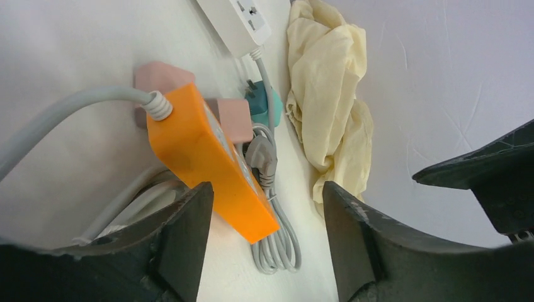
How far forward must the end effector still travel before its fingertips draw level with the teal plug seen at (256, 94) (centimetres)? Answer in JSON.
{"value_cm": 17.1}
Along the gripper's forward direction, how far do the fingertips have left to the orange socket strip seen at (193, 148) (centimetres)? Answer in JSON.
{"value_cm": 1.8}
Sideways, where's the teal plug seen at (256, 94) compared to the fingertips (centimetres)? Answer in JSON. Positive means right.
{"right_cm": -1.4}
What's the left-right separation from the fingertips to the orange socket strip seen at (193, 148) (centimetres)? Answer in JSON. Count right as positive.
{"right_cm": -4.1}
